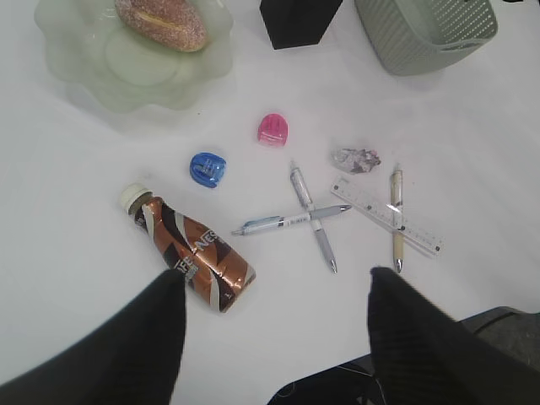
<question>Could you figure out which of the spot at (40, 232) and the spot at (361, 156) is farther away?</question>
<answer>the spot at (361, 156)</answer>
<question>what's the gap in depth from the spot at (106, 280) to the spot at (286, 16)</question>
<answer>3.5 inches</answer>
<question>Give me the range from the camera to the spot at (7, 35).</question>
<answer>19.4 inches</answer>
